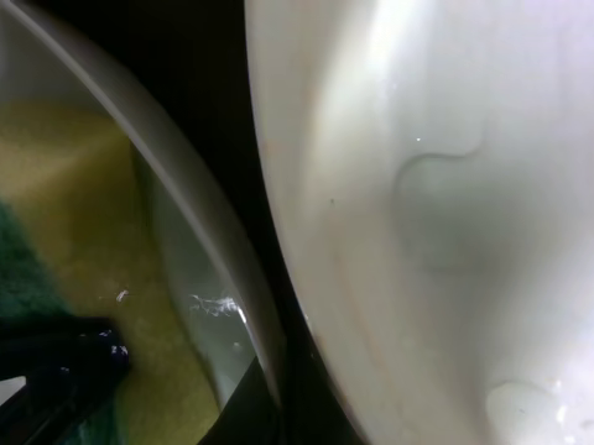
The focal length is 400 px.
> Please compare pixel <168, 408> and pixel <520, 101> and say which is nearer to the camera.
pixel <520, 101>
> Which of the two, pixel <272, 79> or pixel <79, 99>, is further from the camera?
pixel <79, 99>
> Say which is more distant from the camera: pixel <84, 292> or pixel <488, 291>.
pixel <84, 292>
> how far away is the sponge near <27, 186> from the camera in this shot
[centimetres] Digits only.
7.8
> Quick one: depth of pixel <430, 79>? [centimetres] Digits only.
6.2
